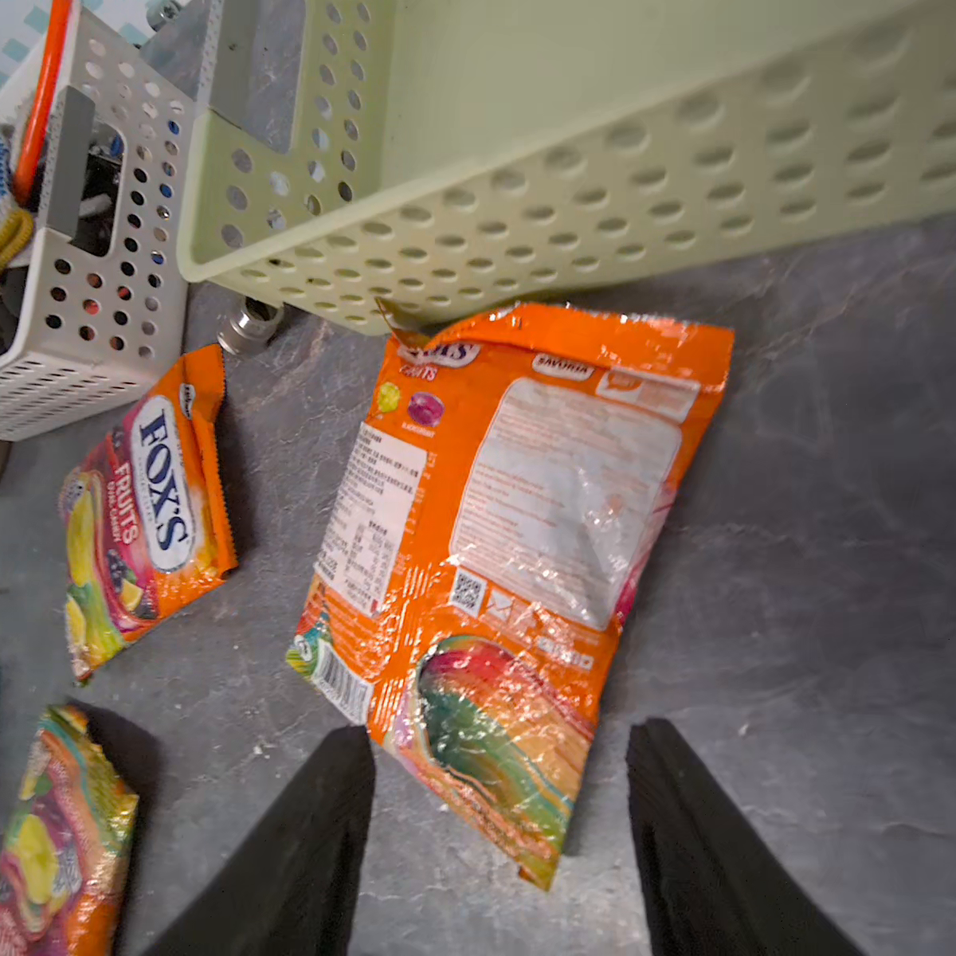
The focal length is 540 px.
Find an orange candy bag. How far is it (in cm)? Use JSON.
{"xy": [535, 426], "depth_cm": 17.8}
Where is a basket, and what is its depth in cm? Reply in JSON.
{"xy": [105, 307], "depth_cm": 30.9}
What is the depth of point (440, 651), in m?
0.18
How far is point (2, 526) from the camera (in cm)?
47.6
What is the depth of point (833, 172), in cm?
13.1
